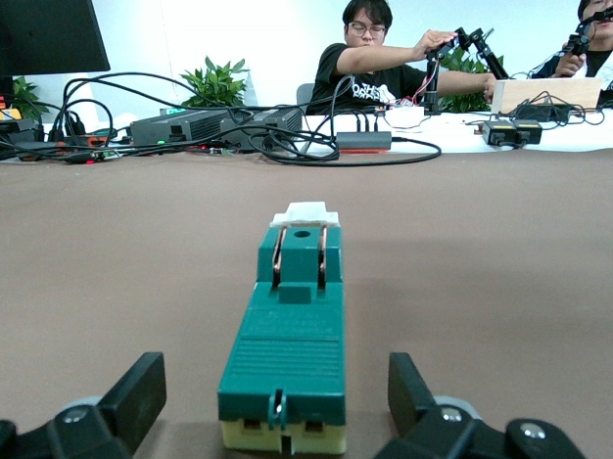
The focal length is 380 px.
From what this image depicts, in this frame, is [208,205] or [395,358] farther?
[208,205]

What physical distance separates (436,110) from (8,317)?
1.175m

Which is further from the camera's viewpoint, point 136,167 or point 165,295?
point 136,167

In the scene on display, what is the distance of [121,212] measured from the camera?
1.273 ft

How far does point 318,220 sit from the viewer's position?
0.697ft

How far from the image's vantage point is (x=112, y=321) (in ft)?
0.699

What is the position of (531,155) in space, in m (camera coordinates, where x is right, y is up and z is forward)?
(0.330, 0.109, 0.553)

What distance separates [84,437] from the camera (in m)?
0.096

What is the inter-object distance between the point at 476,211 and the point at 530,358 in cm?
20.1

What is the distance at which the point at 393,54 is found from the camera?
1.379 m

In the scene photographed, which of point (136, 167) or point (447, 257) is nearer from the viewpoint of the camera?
point (447, 257)

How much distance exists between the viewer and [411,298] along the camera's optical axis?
0.223 meters

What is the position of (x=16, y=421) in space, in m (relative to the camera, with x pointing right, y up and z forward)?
(-0.117, -0.078, 0.152)

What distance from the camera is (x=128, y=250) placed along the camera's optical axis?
0.999 feet

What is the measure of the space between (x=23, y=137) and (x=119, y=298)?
772 millimetres

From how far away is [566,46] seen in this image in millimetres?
1216

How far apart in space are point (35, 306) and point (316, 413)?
0.660 feet
